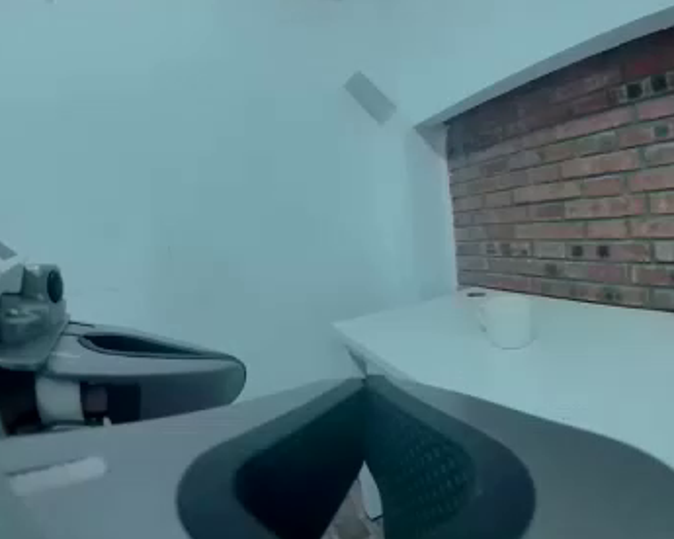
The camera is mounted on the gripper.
(1) Checking: how far is pixel [325, 188] from my camera right now?
Solution: 106.9 cm.
(2) Please tell me the depth of pixel [620, 188] as seen from the camera.
Solution: 52.2 cm.
(3) dist pixel [383, 73] to pixel [161, 186]?
Solution: 90.9 cm.
(4) How far is pixel [624, 122] from pixel [323, 291]?
Solution: 106.8 cm.
